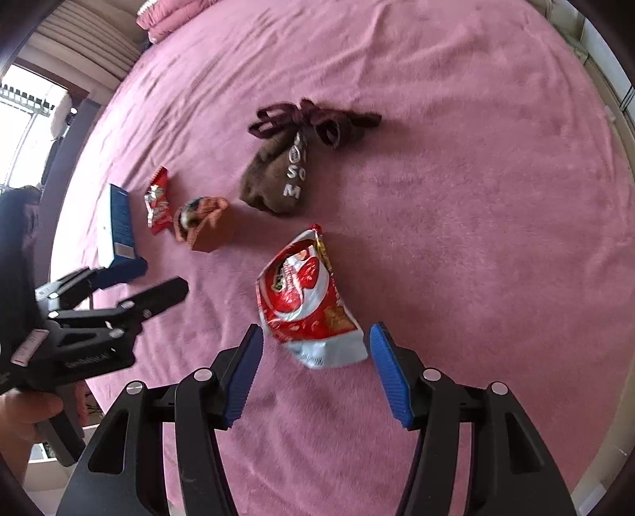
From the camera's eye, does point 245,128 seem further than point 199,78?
No

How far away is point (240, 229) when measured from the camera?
0.687 ft

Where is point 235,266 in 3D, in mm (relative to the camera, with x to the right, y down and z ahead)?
(-71, -1, 206)

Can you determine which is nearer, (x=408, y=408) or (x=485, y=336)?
(x=408, y=408)

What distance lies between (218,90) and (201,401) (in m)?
0.388

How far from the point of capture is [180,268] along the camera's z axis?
0.234 meters

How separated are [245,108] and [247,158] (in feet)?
0.275

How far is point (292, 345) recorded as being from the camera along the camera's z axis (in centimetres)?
14.6

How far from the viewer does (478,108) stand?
0.143m

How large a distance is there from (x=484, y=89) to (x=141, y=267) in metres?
0.366

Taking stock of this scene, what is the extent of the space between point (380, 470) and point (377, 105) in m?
0.302

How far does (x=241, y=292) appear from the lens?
20.0 centimetres

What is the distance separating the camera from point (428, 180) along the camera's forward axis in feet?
0.513

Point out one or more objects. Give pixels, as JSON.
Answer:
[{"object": "window", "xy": [24, 118]}]

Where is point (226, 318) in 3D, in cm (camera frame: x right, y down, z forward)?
(-7.9, 4.6, 20.2)

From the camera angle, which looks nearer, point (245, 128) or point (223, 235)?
point (223, 235)

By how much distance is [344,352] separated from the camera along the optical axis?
0.135m

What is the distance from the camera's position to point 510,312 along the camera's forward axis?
0.124m
